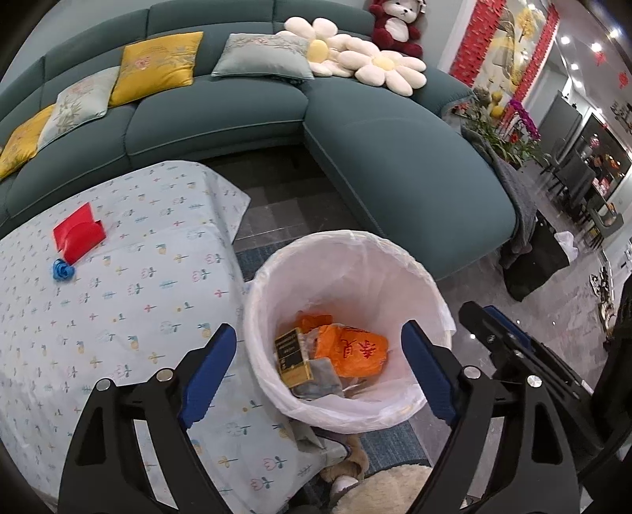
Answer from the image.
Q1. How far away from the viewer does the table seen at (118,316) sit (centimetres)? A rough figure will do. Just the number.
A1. 22

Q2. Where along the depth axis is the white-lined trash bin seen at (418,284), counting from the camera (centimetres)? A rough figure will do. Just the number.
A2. 32

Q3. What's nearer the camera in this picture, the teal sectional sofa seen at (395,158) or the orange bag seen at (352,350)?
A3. orange bag

